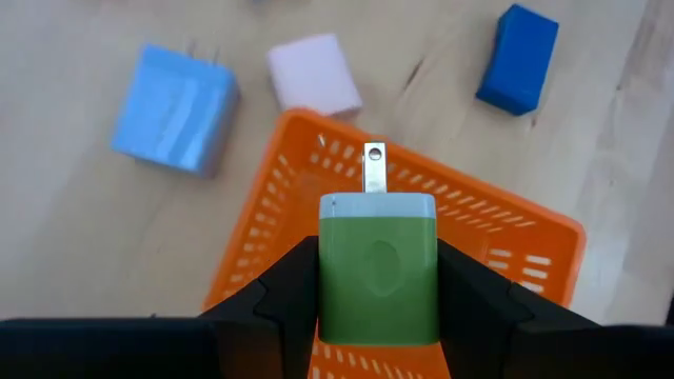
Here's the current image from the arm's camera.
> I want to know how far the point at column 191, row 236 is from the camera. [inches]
7.2
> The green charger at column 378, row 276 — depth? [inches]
3.3
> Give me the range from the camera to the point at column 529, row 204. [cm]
15.3
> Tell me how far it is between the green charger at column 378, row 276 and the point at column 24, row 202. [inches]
7.5
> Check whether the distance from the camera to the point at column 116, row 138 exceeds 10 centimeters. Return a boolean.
true
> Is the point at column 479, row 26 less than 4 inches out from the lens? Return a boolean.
false
